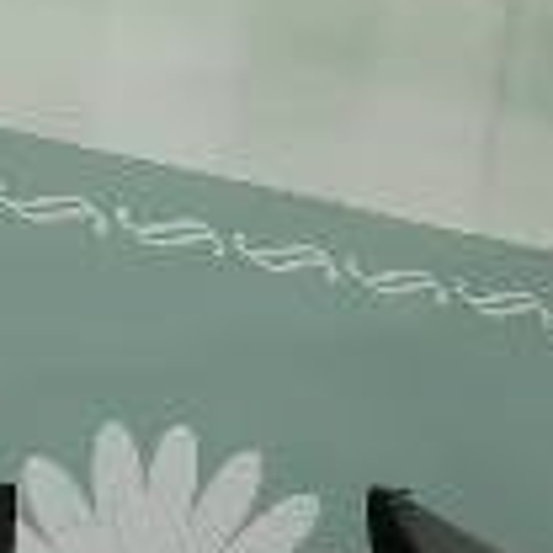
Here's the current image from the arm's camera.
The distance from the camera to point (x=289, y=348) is 361 millimetres.
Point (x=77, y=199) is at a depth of 345 millimetres.
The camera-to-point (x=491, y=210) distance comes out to 384 millimetres.
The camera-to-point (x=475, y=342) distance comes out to 379 millimetres.
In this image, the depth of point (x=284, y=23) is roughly 368 millimetres.
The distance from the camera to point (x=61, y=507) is 337 millimetres.
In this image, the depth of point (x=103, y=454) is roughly 342 millimetres.
